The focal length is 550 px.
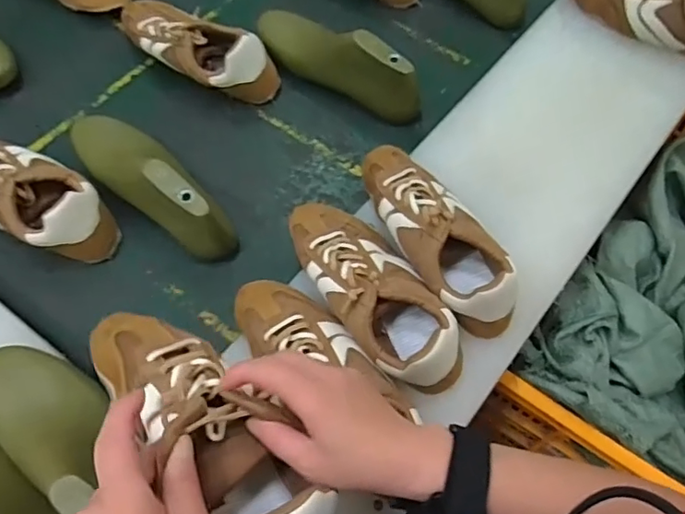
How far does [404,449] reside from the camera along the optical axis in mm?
321

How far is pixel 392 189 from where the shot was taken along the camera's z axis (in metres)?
0.60

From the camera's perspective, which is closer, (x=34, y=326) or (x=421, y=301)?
(x=421, y=301)

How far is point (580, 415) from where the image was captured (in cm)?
60.9

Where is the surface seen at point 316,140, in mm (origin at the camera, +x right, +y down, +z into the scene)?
(-33, -157, 766)

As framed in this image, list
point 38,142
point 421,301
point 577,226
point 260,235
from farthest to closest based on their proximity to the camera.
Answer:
point 38,142
point 260,235
point 577,226
point 421,301

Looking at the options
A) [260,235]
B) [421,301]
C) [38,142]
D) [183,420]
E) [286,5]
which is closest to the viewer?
[183,420]

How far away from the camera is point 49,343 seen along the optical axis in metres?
0.62

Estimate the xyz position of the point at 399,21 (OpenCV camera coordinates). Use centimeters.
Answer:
(9.3, -36.9, 89.1)

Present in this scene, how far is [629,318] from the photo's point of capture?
2.363ft

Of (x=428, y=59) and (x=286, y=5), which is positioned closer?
(x=428, y=59)

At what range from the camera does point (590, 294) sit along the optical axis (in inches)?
27.46

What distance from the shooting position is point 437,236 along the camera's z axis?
1.779 feet

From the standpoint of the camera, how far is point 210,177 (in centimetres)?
72.9

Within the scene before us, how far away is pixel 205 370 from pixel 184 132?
1.520 feet

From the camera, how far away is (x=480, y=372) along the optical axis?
553 millimetres

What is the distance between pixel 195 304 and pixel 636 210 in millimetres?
648

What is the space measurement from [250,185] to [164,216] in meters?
0.12

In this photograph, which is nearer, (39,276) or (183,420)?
(183,420)

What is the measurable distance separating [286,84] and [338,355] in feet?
1.56

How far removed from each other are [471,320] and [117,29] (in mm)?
717

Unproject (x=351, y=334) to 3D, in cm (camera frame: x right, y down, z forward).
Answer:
(1.0, 7.6, 52.5)

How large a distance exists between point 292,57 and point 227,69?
109 mm
